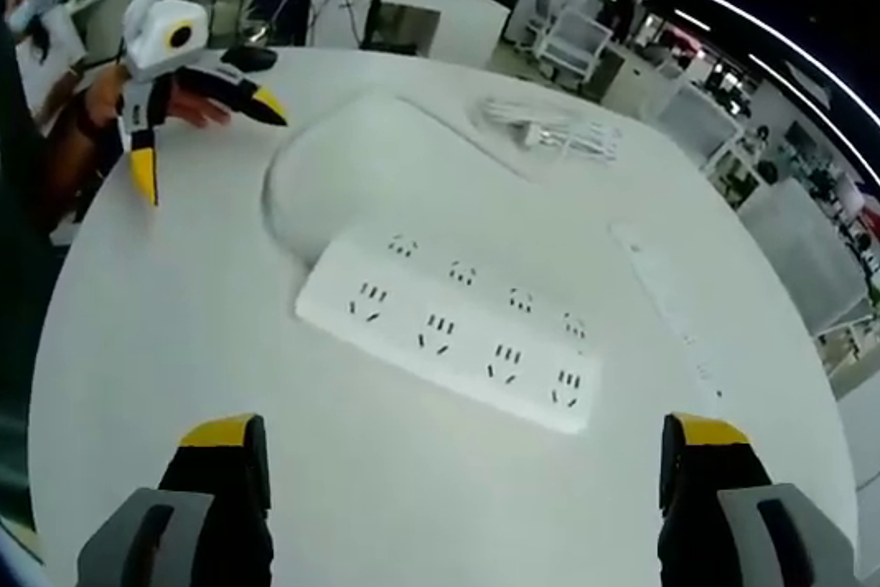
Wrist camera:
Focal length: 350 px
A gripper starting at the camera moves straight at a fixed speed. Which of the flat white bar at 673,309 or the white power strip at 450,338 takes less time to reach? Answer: The white power strip.
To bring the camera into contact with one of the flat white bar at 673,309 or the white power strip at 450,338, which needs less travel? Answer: The white power strip.
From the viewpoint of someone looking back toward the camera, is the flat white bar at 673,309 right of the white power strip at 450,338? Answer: No.
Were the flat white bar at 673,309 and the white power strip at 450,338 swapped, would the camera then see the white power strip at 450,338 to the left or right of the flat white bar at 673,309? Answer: Right.
